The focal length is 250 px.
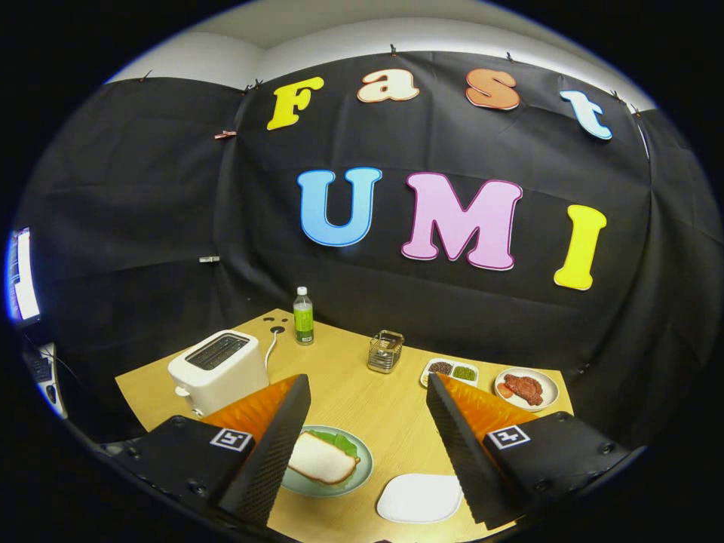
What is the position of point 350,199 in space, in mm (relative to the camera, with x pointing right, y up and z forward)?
(-40, 276, 793)

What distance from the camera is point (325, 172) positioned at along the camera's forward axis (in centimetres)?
80.8

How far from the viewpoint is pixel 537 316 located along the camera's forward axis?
24.65 inches

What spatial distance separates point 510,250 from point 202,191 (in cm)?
126.7

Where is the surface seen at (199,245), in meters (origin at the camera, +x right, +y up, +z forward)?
(-0.751, 0.145, 0.961)

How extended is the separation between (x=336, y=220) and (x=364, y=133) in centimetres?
36.8

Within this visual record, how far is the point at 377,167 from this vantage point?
0.735 meters

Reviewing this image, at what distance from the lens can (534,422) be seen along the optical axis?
2.39 inches

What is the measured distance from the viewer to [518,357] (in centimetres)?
66.8

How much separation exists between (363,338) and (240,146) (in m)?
1.151

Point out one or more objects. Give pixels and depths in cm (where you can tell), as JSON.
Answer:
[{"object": "flat white tray", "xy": [420, 498]}, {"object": "white toaster", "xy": [219, 369], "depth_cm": 36.0}, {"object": "wooden table", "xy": [366, 407], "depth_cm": 48.4}, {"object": "monitor", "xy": [23, 275]}, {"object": "small wire basket", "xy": [385, 351]}, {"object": "pale green plate", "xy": [352, 483]}]

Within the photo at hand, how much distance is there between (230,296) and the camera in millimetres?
1093

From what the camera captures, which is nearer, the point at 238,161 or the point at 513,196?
the point at 513,196

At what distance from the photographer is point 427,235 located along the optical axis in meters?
0.718

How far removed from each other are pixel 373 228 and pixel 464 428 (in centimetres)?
74.4

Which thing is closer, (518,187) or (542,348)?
(518,187)

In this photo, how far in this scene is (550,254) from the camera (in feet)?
1.896

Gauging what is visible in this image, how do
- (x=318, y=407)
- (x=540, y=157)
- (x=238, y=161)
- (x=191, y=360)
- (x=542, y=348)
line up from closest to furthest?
(x=191, y=360) < (x=318, y=407) < (x=540, y=157) < (x=542, y=348) < (x=238, y=161)
